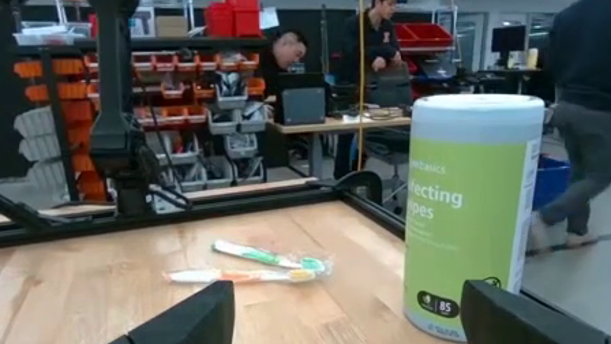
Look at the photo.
Going 16 centimeters along the direction the fingers point: short of the canister at (x=475, y=220) still? Yes or no? Answer: Yes.
how much left or right till im lined up with the canister at (x=475, y=220)
Give it in centimeters. No need to be exact. Tell me briefly. Answer: Around 13 centimeters right.
